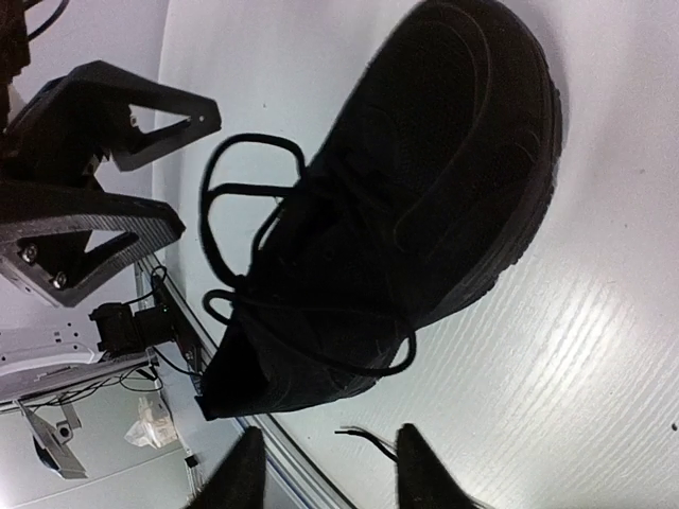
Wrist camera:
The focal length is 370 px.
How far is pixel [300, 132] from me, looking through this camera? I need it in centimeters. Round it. Approximately 27 cm
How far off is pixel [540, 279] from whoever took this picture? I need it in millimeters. Approximately 160 mm
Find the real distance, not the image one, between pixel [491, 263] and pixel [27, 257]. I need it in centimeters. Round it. Approximately 19 cm
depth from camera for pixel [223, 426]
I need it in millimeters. Approximately 535 mm
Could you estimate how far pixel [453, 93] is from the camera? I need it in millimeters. Approximately 116 mm
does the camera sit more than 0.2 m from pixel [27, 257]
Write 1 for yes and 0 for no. 0
